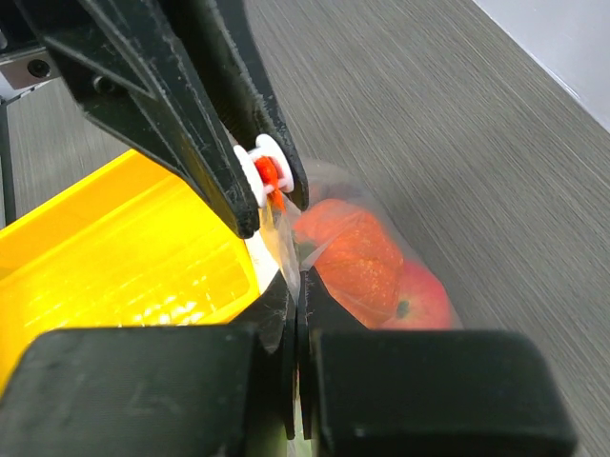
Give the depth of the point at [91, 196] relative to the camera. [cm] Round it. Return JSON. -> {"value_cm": 47}
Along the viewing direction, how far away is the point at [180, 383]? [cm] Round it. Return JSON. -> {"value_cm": 3}
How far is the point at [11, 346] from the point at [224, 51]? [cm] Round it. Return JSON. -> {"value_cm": 55}
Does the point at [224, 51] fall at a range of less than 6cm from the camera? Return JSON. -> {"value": false}
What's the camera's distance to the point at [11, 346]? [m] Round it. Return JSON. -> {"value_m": 0.46}
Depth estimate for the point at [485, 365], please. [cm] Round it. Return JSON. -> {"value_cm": 3}
